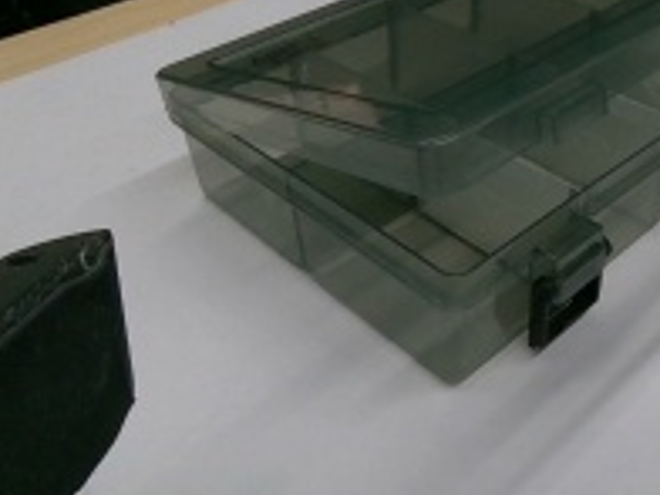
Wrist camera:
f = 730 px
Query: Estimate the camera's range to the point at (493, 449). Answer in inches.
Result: ~6.9 inches.
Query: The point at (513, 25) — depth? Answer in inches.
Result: ~11.6 inches.
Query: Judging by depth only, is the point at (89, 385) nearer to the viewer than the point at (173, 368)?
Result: Yes.
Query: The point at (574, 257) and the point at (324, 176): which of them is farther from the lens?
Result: The point at (324, 176).
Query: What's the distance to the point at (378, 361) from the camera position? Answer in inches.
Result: ~7.9 inches.
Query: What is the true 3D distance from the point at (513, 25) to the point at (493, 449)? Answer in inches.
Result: ~7.5 inches.
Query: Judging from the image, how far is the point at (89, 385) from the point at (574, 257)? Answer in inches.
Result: ~5.2 inches.
